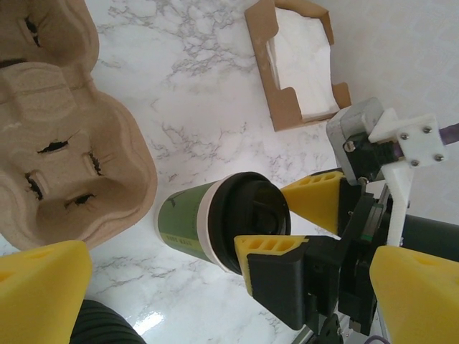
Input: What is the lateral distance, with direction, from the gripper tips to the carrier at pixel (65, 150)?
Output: 131 mm to the left
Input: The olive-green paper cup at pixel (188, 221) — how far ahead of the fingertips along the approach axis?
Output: roughly 122 mm
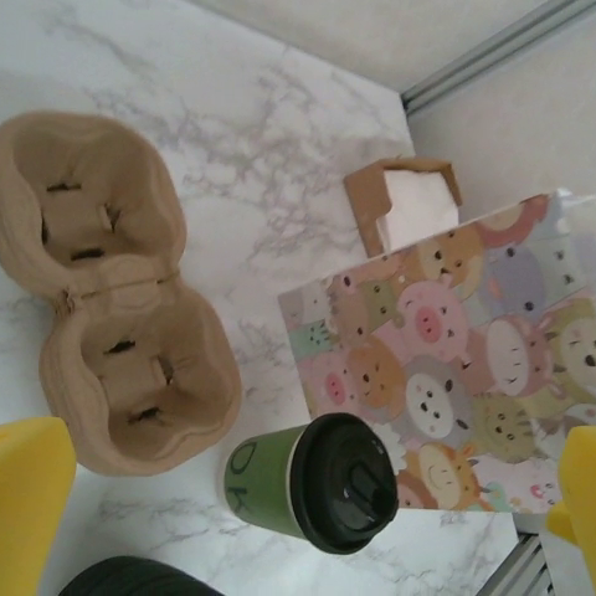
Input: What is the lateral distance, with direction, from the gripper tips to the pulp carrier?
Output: 121 mm to the left
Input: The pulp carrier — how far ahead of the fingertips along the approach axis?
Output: roughly 166 mm
